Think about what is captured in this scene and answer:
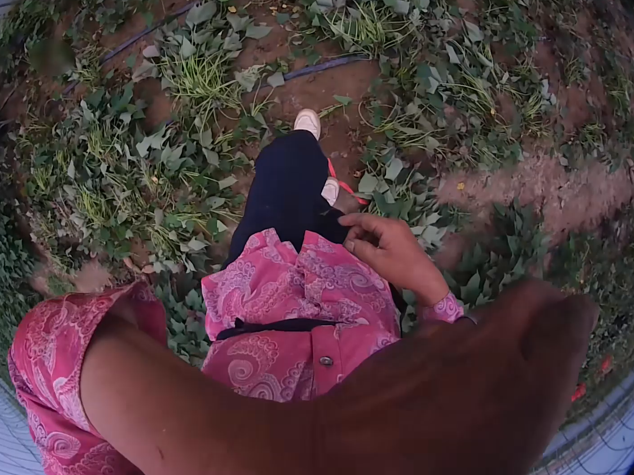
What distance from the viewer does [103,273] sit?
130.7 cm

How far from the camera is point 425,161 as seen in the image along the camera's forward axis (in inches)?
39.14

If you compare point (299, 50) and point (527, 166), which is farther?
point (527, 166)

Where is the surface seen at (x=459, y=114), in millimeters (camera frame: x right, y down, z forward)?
(556, -452, 870)

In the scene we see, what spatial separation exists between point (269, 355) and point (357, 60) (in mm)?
954

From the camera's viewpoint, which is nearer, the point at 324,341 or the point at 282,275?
the point at 324,341

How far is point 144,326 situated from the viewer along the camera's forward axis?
0.153 meters

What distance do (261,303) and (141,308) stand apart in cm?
21.0

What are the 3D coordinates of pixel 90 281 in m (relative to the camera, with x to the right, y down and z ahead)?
(-1.453, 0.304, 1.335)

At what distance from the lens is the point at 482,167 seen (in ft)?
3.054

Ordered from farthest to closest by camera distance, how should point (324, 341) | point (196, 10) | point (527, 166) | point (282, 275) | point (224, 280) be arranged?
point (527, 166), point (196, 10), point (224, 280), point (282, 275), point (324, 341)

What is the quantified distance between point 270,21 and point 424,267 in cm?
97.3

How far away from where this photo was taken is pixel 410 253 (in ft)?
0.999

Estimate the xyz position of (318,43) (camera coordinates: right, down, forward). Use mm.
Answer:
(32, -666, 784)

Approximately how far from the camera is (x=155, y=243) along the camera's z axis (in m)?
1.175

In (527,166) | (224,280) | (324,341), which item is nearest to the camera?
(324,341)

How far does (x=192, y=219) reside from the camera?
103.1 centimetres

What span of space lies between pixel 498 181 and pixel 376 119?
0.668 m

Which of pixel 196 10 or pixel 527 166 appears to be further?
pixel 527 166

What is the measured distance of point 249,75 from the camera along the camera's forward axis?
73.3 centimetres

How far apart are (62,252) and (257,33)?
159.9 cm

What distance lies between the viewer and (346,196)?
3.594 ft

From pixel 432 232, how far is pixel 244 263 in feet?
2.808
